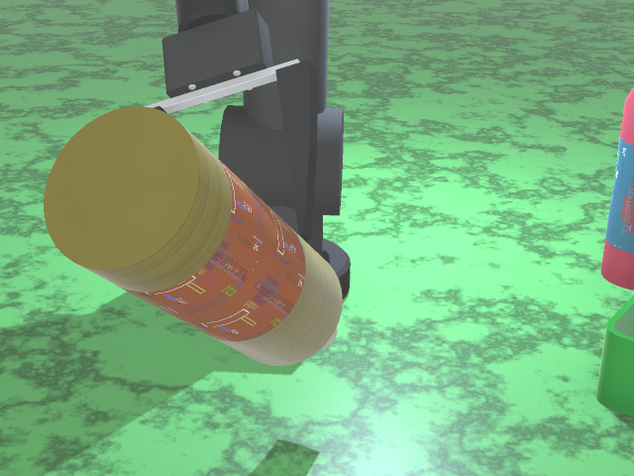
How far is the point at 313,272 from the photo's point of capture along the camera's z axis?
61.8cm

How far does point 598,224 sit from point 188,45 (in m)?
0.647

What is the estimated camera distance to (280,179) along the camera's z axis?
2.862 ft

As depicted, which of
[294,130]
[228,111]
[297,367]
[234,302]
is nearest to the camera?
[234,302]

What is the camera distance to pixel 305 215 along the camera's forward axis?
0.608 meters

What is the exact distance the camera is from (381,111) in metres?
1.596

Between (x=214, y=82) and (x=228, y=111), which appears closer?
(x=214, y=82)

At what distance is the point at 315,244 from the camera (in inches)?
36.54

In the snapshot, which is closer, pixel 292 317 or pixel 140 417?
pixel 292 317

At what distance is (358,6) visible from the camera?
8.409 feet

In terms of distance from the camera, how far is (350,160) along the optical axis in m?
1.356

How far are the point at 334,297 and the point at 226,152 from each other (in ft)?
0.864

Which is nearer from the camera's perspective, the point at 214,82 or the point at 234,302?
the point at 234,302

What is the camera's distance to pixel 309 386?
0.800m

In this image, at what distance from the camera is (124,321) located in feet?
2.954

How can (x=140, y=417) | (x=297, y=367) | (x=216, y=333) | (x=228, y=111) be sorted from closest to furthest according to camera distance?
(x=216, y=333) → (x=140, y=417) → (x=297, y=367) → (x=228, y=111)

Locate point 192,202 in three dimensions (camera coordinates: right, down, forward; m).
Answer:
(-0.060, -0.017, 0.461)

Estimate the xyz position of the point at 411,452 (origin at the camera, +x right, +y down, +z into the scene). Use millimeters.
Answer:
(71, 161, 716)

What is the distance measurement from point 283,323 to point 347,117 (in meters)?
0.993

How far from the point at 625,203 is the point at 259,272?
0.540 metres

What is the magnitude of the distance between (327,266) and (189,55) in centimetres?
17.7

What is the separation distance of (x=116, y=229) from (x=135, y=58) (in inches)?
60.64

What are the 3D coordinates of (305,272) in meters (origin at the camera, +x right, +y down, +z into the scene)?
(-0.007, 0.022, 0.603)
